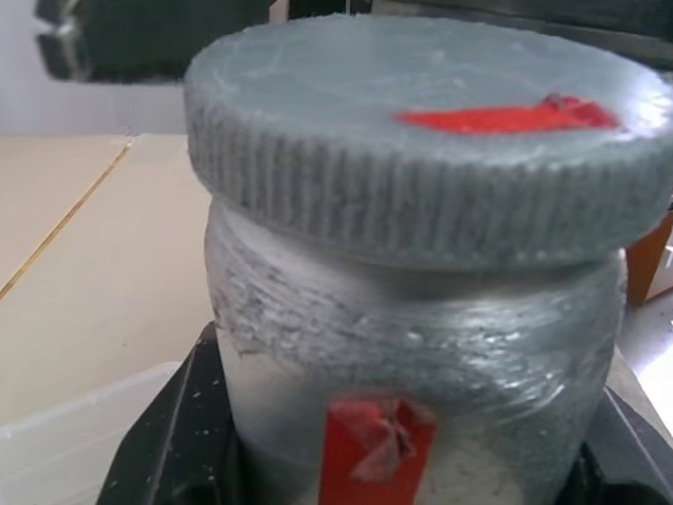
Input: How far is the spot at <76, 38> from me, looking through this camera (inches)?
Output: roughly 3.0 inches
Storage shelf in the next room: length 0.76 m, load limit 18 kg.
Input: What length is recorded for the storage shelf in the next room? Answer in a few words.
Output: 0.76 m
Input: Estimate, in the real 3D scene, the distance from the spot at <134, 464> to the spot at <356, 337>. Measure in inches.
Output: roughly 1.2 inches
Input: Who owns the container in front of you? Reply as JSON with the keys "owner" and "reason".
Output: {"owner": null, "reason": "I can't tell who owns it from a photo."}
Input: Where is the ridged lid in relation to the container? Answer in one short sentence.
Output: The ridged lid is on top of the container.
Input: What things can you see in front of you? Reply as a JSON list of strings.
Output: ["silver-grey container", "ridged grey lid", "pieces of red tape", "black gripper fingers", "beige surface"]
